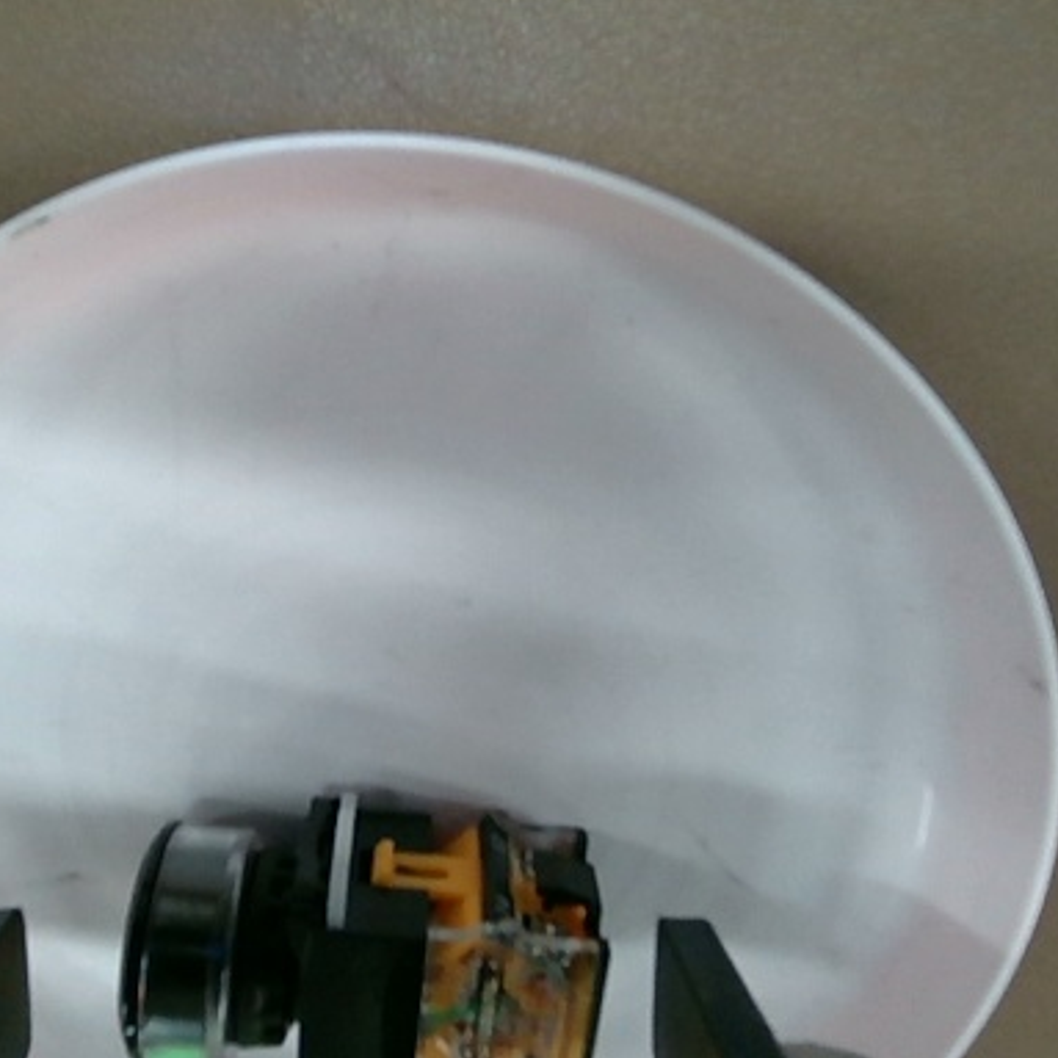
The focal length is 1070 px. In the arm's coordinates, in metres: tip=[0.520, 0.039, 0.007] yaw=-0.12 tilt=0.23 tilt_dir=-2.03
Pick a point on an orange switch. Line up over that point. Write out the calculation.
Orange switch: pixel (374, 968)
Going straight down, the gripper lands at: (350, 943)
Gap right in the image ~ 0.006 m
Gap up in the image ~ 0.009 m, ignoring height (the point only appears below the landing spot because of the viewpoint)
Image right, in the arm's axes = (cos(yaw), sin(yaw)) = (cos(-0.12), sin(-0.12)) = (0.993, -0.120)
Image up, in the arm's axes = (-sin(yaw), cos(yaw)) = (0.120, 0.993)
Move = gap right * image right + gap up * image up = 0.006 * (0.993, -0.120) + 0.009 * (0.120, 0.993) = (0.007, 0.008) m
Target = tip + move = (0.520, 0.039) + (0.007, 0.008) = (0.527, 0.047) m
Distance to move = sqrt(0.007**2 + 0.008**2) = 0.011 m
Lined up before the move (within 0.02 m)? 0.011 < 0.02, so yes
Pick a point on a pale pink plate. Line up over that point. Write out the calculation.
Pale pink plate: pixel (363, 440)
Going straight down, the gripper lands at: (350, 943)
Gap right in the image ~ 0.003 m
Gap up in the image ~ 0.076 m
Image right, in the arm's axes = (cos(yaw), sin(yaw)) = (cos(-0.12), sin(-0.12)) = (0.993, -0.120)
Image up, in the arm's axes = (-sin(yaw), cos(yaw)) = (0.120, 0.993)
Move = gap right * image right + gap up * image up = 0.003 * (0.993, -0.120) + 0.076 * (0.120, 0.993) = (0.012, 0.075) m
Target = tip + move = (0.520, 0.039) + (0.012, 0.075) = (0.532, 0.114) m
Distance to move = sqrt(0.012**2 + 0.075**2) = 0.076 m
Lined up before the move (within 0.02 m)? 0.076 >= 0.02, so no
